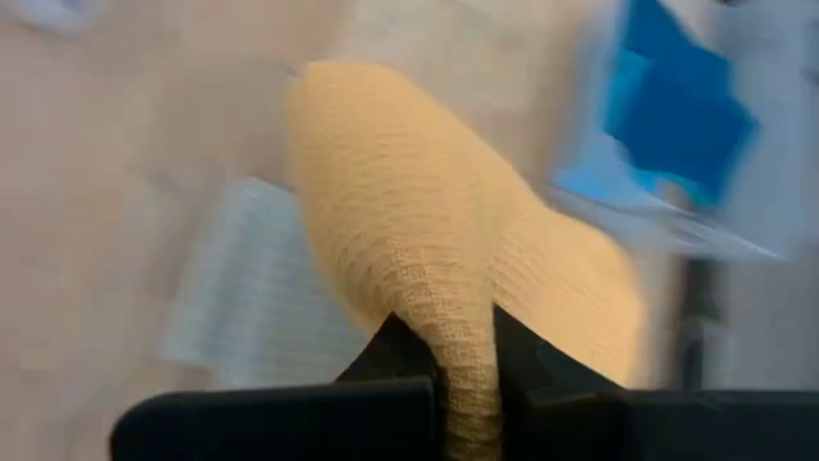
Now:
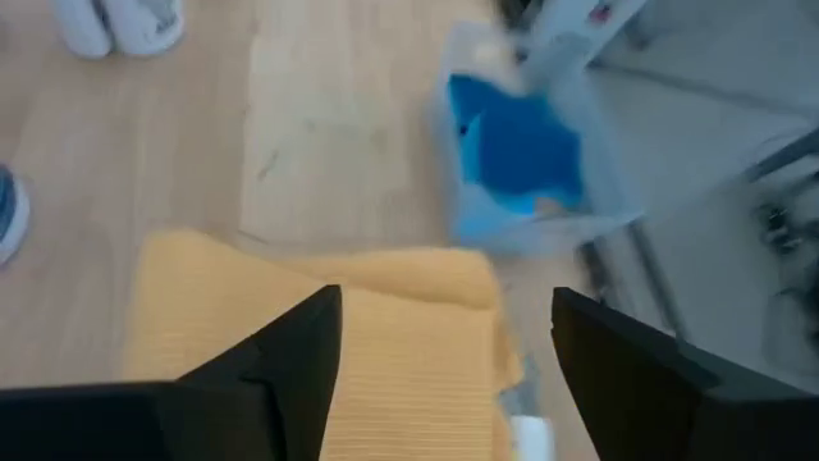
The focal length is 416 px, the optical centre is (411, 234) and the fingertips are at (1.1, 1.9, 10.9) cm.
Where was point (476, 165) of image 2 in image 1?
[620, 116]
